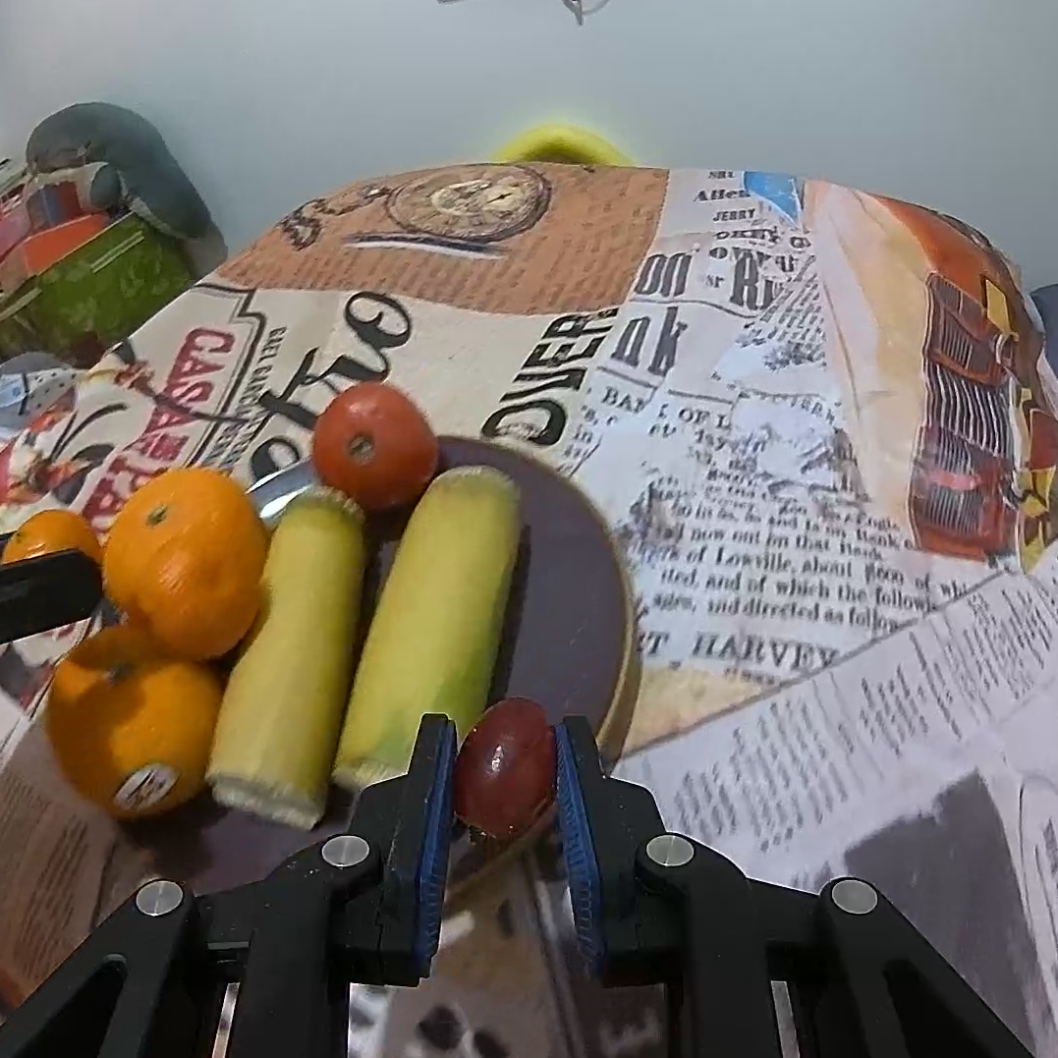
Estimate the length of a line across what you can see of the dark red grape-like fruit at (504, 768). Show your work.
Actual size ≈ 2.9 cm
Opposite edges: (504, 698), (504, 842)
Size in the image = 842 - 698 = 144 px
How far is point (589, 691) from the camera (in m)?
0.161
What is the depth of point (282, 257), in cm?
40.4
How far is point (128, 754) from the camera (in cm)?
14.1
